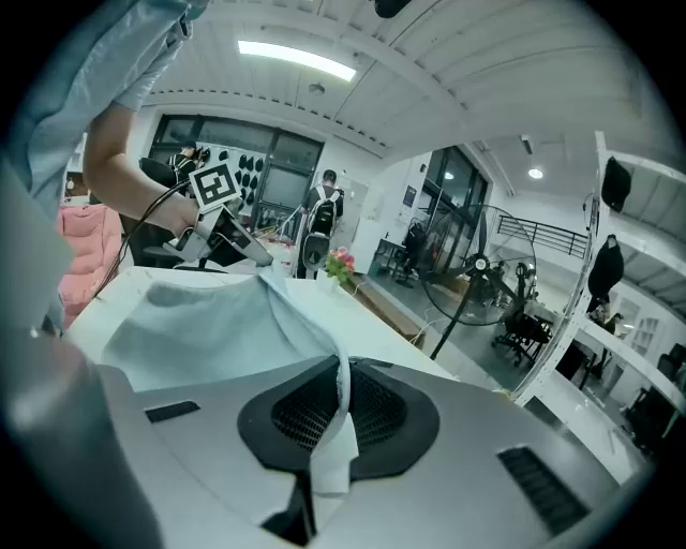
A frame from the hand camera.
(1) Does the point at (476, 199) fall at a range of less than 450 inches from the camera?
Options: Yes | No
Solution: Yes
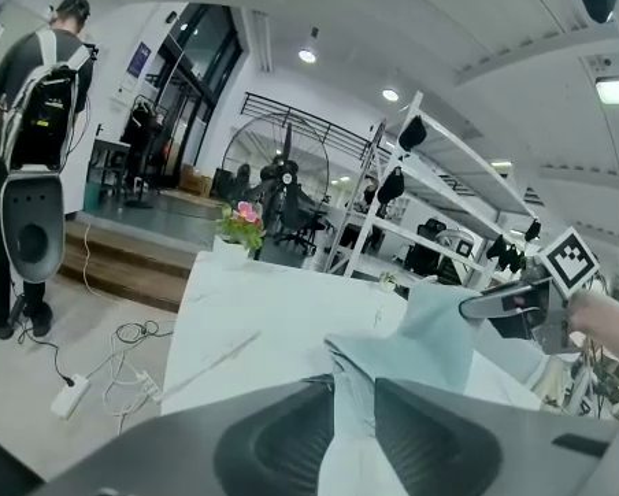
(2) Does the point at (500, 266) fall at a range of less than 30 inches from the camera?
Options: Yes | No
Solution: No
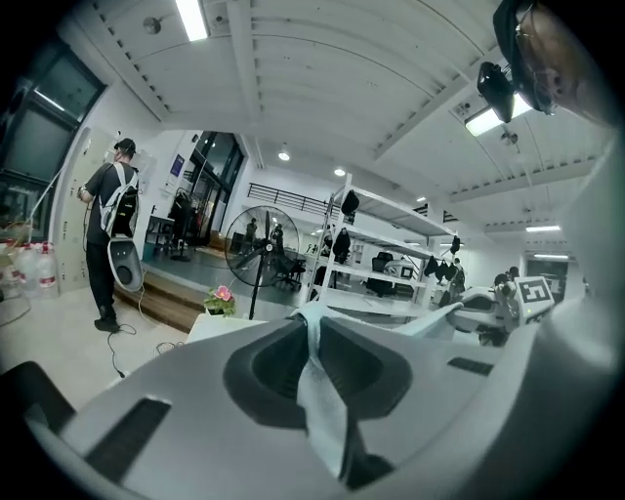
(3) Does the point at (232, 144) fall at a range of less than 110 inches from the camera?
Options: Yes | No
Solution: No
